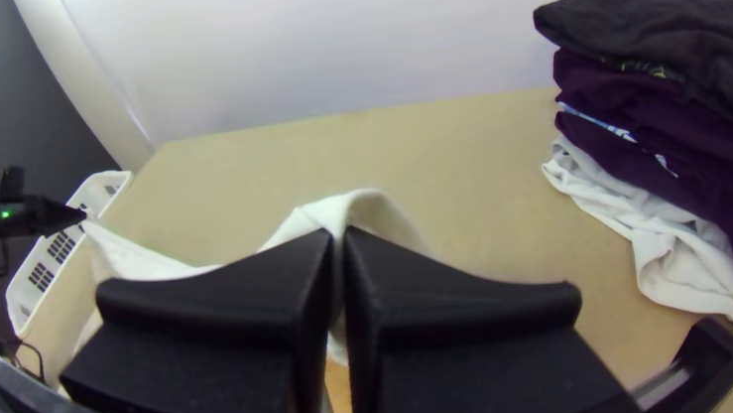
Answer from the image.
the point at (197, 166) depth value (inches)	24.7
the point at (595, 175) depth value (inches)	10.1
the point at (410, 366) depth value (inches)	1.8
